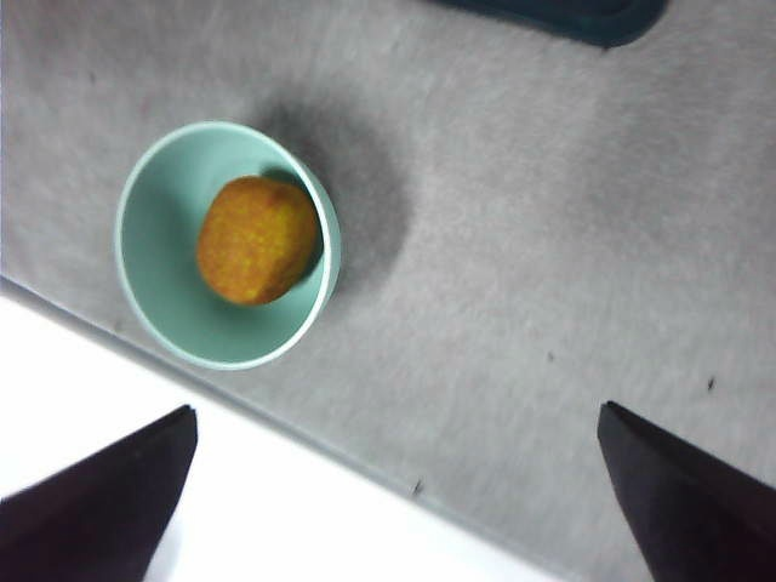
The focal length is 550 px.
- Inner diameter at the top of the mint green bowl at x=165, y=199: 11 centimeters
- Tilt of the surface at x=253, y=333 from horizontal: 66°
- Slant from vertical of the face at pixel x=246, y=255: 80°
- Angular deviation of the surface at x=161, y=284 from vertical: 24°
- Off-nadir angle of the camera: 19°
